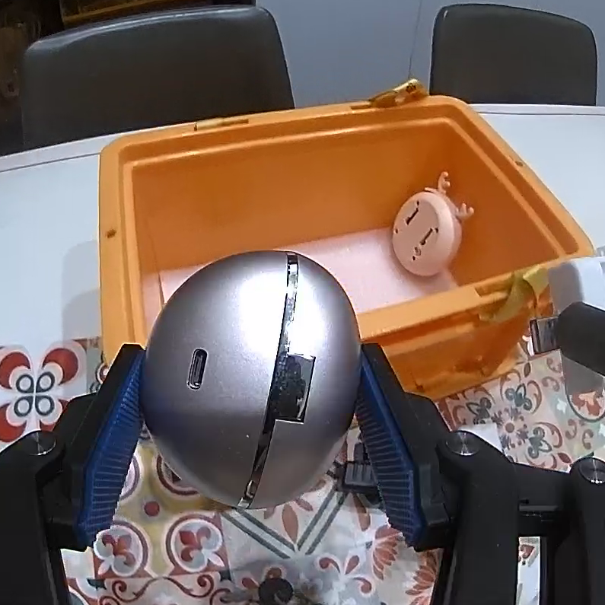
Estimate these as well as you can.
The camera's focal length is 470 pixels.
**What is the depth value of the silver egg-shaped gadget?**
about 0.093 m

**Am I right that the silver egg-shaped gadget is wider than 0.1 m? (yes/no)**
no

